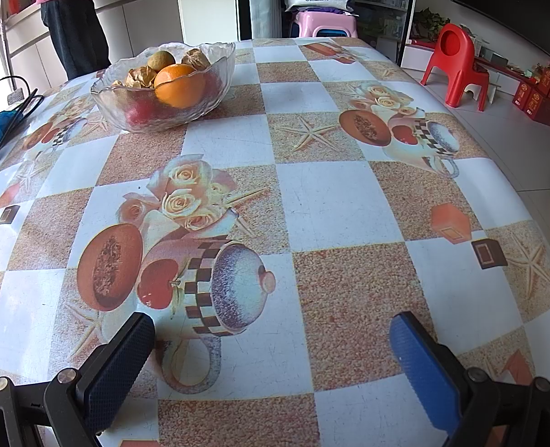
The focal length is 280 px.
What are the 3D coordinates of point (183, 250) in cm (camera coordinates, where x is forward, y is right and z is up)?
(13.4, -4.6, -1.3)

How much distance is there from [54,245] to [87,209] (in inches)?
1.27

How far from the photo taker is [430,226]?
0.473 ft

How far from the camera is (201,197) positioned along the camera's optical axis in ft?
0.51

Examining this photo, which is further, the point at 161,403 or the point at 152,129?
the point at 152,129

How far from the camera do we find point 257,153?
181 millimetres

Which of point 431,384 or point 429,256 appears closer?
point 431,384

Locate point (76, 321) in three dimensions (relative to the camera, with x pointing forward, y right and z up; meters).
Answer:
(0.106, -0.098, -0.047)

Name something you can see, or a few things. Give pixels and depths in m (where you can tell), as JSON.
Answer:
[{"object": "glass bowl", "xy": [164, 86]}, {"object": "pink stool", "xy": [325, 25], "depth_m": 1.112}, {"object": "table", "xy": [337, 208], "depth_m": 0.151}]

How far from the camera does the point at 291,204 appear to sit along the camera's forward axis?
0.15m

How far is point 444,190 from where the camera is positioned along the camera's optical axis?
161mm

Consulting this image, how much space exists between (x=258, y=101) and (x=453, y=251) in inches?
7.55

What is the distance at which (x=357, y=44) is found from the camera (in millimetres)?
352

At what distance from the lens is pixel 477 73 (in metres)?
1.25

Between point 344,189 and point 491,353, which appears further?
point 344,189

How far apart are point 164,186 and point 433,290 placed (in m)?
0.16

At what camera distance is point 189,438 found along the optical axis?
0.264 ft

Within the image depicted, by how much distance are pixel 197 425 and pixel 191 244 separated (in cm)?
8.6
